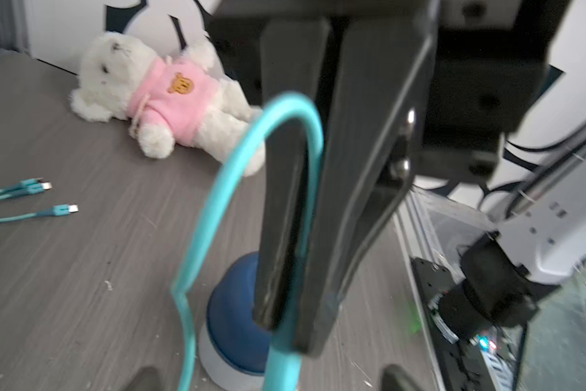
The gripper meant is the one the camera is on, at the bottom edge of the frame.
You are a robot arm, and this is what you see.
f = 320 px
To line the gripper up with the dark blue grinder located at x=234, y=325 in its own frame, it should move 1 inch to the left and 4 inches down.
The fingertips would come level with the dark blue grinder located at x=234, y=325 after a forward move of 5 inches.
